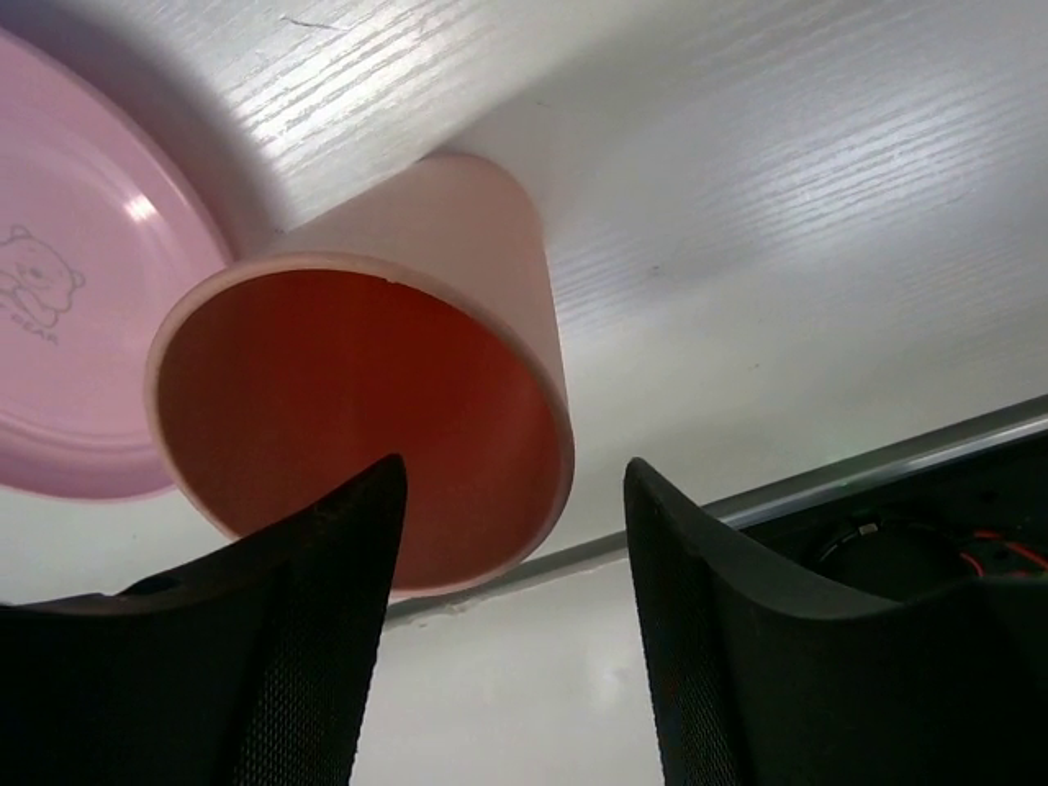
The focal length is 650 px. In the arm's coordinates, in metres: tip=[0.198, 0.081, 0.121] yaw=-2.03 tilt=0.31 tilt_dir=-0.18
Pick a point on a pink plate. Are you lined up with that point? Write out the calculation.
Pink plate: pixel (107, 236)
Spot straight below the gripper: (518, 444)
Error right in the image ≈ -0.166 m
Error up in the image ≈ 0.016 m
Image right, in the arm's axes = (cos(yaw), sin(yaw)) = (cos(-2.03), sin(-2.03)) = (-0.443, -0.896)
Image up, in the arm's axes = (-sin(yaw), cos(yaw)) = (0.896, -0.443)
Move = error right × image right + error up × image up = -0.166 × (-0.443, -0.896) + 0.016 × (0.896, -0.443) = (0.088, 0.142) m
Goal = tip + move = (0.198, 0.081) + (0.088, 0.142) = (0.286, 0.223) m
Distance to move = √(0.088² + 0.142²) = 0.167 m
Lined up (within 0.02 m)? 0.167 ≥ 0.02, so no
